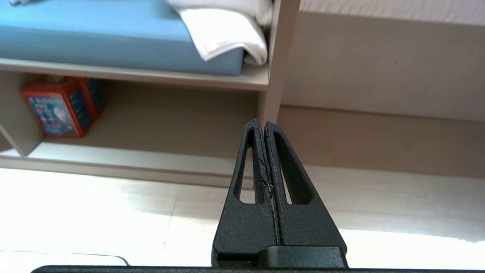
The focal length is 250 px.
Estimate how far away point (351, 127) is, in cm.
110.7
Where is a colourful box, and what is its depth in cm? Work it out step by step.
Pixel: (54, 99)
Opposite edges: (47, 81), (73, 137)
Size in pixels = sqrt((73 - 47)^2 + (137 - 81)^2) = 62 px
Actual size: about 20.7 cm
Distance from the camera = focal length * actual size / size in pixels = 250 * 20.7 / 62 = 83.5 cm
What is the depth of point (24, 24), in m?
0.557
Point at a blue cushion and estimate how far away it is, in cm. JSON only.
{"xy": [113, 33], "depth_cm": 56.1}
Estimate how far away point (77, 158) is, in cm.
85.6
